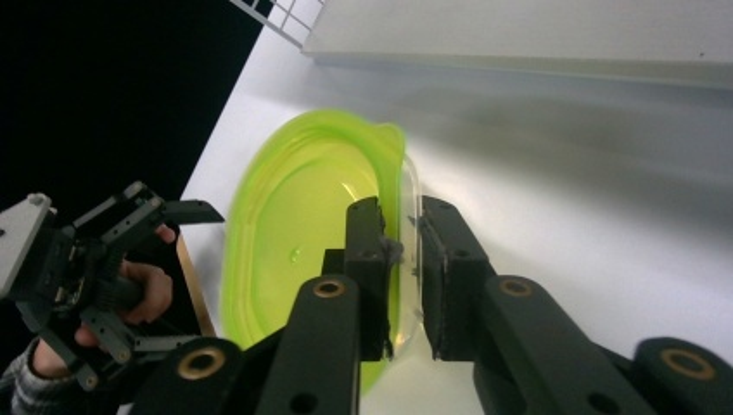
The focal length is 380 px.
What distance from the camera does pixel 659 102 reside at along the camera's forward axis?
4.81 inches

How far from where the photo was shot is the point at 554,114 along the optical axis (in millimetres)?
148

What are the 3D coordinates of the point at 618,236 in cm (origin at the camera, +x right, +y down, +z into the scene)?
(8.1, 0.9, 12.0)

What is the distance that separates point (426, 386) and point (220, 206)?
291 millimetres

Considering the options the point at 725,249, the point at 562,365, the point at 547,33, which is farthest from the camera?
the point at 547,33

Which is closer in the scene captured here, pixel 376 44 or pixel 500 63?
pixel 500 63

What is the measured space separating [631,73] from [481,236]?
0.076m

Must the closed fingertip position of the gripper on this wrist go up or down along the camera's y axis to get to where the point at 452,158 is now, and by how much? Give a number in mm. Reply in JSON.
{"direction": "up", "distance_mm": 30}

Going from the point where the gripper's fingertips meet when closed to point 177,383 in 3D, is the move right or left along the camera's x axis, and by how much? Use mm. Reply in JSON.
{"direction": "left", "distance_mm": 35}

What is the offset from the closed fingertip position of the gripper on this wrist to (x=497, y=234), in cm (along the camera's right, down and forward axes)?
(4.4, 0.4, 3.9)

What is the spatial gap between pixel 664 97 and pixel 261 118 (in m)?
0.325

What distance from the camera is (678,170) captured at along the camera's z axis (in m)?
0.114

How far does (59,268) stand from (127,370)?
3.20 inches

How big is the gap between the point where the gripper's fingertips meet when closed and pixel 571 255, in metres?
0.065

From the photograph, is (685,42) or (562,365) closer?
(562,365)

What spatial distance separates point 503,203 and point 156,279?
0.305 m

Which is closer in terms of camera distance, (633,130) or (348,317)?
(348,317)

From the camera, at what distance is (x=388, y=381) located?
0.168m

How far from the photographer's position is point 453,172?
17.7 centimetres

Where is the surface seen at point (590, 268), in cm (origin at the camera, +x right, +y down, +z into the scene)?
(7.4, 2.0, 12.3)

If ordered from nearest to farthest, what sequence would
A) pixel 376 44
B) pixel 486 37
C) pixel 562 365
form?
pixel 562 365, pixel 486 37, pixel 376 44

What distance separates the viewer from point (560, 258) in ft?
0.429

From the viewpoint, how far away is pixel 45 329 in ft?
0.800

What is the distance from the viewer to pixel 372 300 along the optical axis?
0.259ft

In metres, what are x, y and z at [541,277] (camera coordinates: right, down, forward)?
(0.063, 0.025, 0.134)

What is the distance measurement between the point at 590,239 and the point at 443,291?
77 millimetres

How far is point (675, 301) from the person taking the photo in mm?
105
